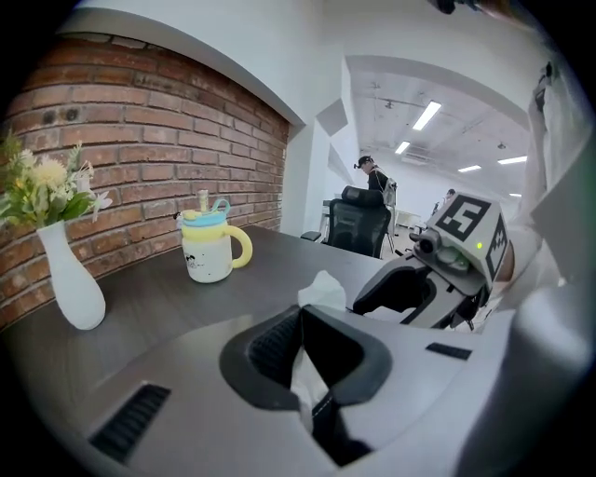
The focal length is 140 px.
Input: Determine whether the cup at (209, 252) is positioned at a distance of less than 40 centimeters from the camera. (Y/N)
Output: Y.
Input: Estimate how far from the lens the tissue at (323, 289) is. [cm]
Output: About 11.1 centimeters.
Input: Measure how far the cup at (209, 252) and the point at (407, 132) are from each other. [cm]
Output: About 515.6 centimeters.
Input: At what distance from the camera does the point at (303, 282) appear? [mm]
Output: About 367 millimeters.
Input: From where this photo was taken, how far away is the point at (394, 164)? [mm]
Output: About 4182 millimeters.
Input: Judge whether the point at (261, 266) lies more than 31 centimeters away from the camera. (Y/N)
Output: Y.
